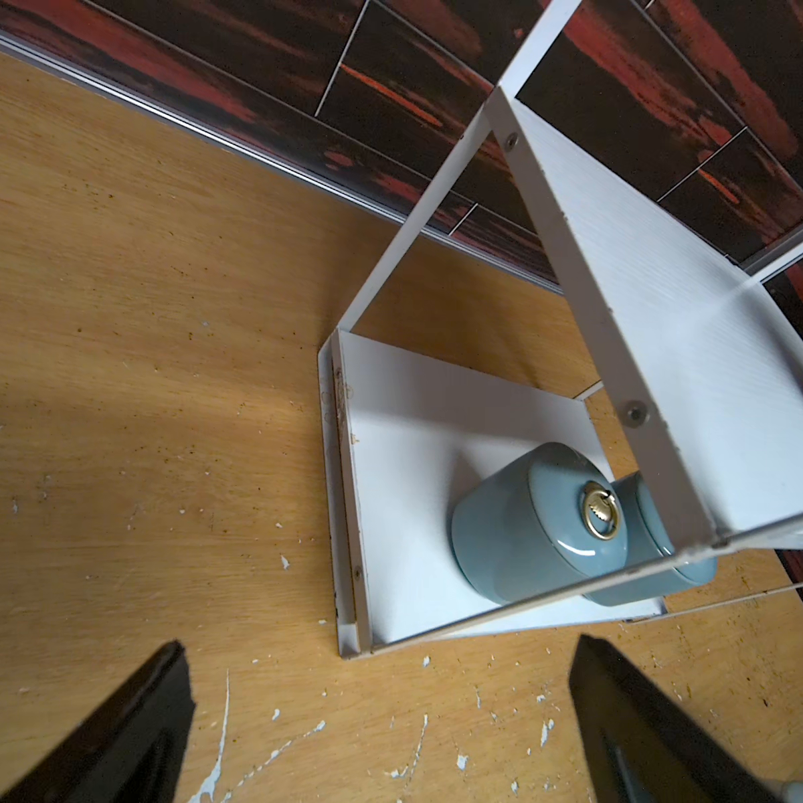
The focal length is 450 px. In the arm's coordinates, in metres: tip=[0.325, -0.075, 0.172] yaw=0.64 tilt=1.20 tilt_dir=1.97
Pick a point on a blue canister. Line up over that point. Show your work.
Blue canister: at (536, 528)
Where the gripper would land: (190, 726)
Error right in the picture ≈ 0.128 m
Error up in the picture ≈ 0.077 m
Picture right, in the arm's axes = (cos(yaw), sin(yaw)) = (cos(0.64), sin(0.64)) = (0.802, 0.597)
Picture up, in the arm's axes = (-sin(yaw), cos(yaw)) = (-0.597, 0.802)
Move = error right * picture right + error up * picture up = 0.128 * (0.802, 0.597) + 0.077 * (-0.597, 0.802) = (0.057, 0.138) m
Goal = tip + move = (0.325, -0.075) + (0.057, 0.138) = (0.382, 0.063) m
Distance to move = sqrt(0.057^2 + 0.138^2) = 0.149 m
Lined up to begin with (within 0.02 m)? 0.149 >= 0.02, so no
